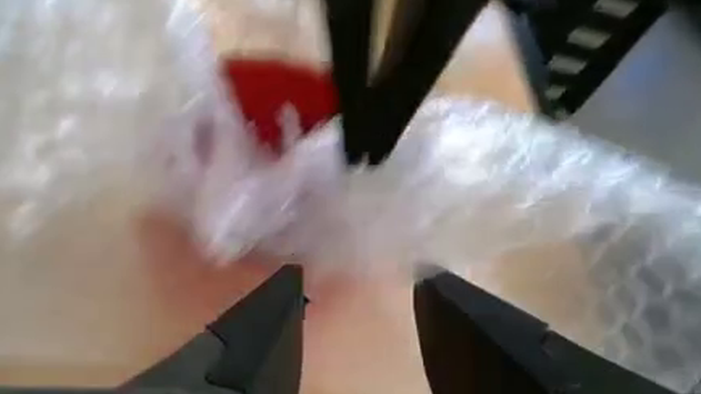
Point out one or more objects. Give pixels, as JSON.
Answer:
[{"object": "mug", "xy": [280, 100]}]

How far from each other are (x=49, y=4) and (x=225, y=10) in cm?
12.9

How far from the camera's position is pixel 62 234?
230 millimetres

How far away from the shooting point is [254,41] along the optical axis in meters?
0.375

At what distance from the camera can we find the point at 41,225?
0.753 ft

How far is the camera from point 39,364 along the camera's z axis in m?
0.197

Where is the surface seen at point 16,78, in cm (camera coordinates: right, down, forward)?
(-18.1, -6.5, 26.6)

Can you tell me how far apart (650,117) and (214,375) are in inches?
88.44

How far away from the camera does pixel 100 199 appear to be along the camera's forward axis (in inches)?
9.60

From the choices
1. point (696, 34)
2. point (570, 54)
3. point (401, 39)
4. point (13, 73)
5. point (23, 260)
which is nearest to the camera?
point (401, 39)

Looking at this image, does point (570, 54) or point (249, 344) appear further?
point (570, 54)

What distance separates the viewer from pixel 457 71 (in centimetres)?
42.7

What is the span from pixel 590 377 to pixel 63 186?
246 mm

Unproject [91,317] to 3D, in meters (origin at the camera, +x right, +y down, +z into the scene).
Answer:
(-0.112, 0.052, 0.214)

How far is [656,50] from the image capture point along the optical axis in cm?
237.3

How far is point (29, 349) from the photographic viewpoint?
199mm

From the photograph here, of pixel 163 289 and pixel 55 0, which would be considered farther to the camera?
pixel 55 0

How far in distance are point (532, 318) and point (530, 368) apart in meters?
0.017
